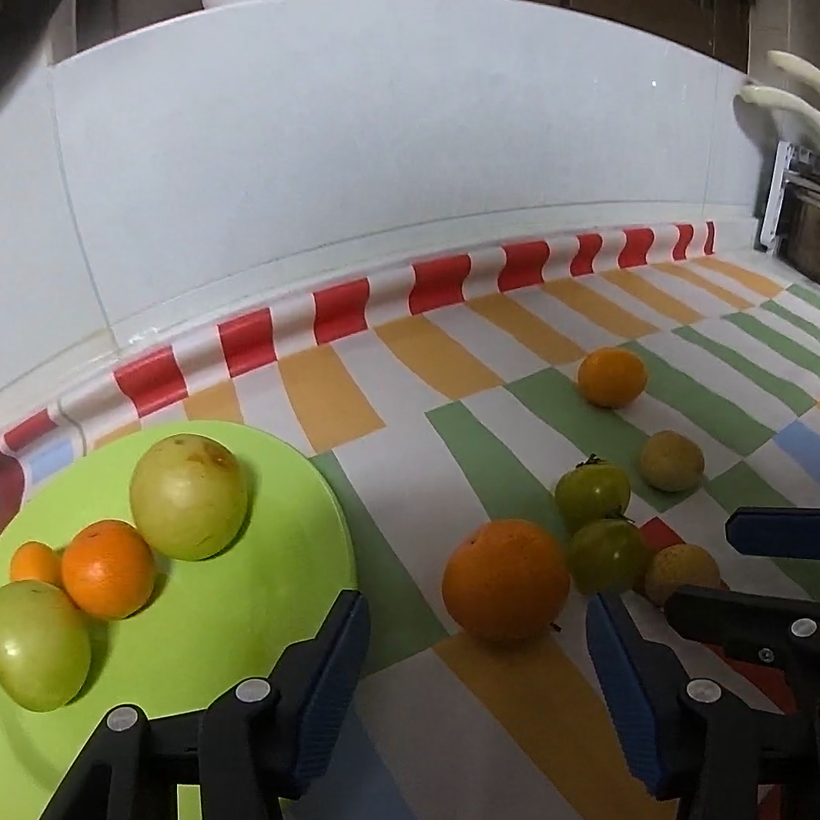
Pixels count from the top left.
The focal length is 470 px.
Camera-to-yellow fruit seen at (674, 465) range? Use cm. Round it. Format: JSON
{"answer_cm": 19}

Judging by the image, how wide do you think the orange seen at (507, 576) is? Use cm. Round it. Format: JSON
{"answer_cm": 4}

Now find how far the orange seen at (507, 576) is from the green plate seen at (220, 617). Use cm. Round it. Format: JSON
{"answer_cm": 11}

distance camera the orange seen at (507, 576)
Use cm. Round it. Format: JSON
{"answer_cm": 14}

